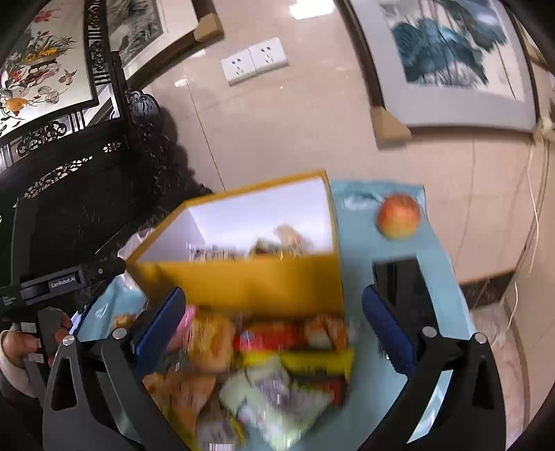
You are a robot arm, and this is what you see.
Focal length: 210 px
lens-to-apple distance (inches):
11.6
